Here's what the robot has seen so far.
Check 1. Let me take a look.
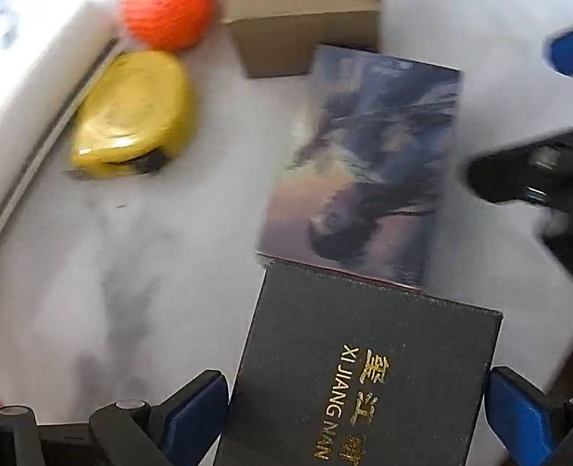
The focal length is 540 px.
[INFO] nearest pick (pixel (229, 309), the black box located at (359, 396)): The black box located at (359, 396).
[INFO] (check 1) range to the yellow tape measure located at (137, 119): 7.7 in.
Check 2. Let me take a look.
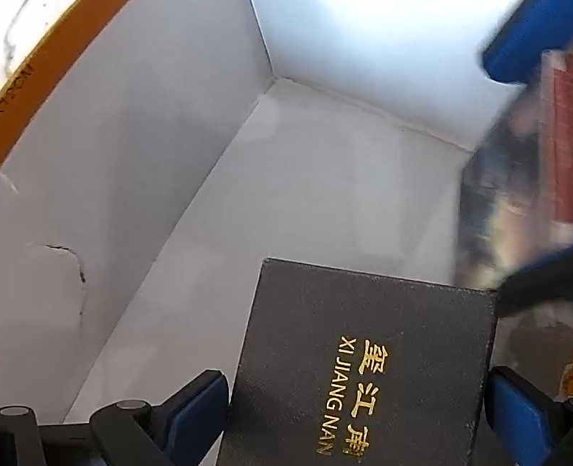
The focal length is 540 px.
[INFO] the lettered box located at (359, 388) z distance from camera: 5.2 in.
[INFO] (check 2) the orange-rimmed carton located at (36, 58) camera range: 6.3 in.
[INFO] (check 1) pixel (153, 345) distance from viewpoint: 7.4 in.
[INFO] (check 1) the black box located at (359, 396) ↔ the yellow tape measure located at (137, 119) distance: 5.0 in.
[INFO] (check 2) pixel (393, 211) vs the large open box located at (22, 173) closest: The large open box located at (22, 173).
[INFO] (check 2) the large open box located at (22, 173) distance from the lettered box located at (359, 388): 5.3 in.
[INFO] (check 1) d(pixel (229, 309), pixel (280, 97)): 3.3 in.
